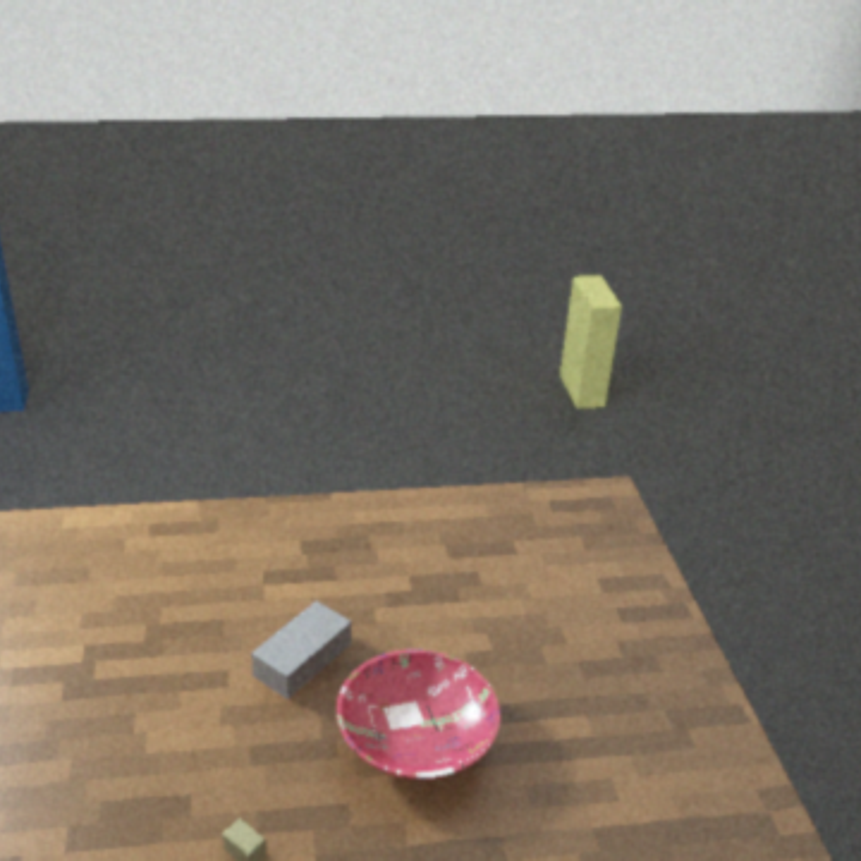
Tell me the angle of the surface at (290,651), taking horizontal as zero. 1 degree
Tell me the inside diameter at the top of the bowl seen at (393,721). 13 centimeters
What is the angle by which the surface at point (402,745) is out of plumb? 90 degrees
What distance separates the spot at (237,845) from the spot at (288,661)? 18 centimeters
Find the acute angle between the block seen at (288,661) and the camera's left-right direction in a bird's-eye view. 54 degrees
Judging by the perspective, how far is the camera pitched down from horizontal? 34 degrees
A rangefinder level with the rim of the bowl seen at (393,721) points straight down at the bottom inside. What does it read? 3 centimeters
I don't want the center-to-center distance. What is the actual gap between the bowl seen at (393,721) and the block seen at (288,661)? 5 centimeters
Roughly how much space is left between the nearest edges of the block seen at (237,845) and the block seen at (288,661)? 14 centimeters
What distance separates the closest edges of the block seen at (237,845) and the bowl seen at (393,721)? 10 centimeters
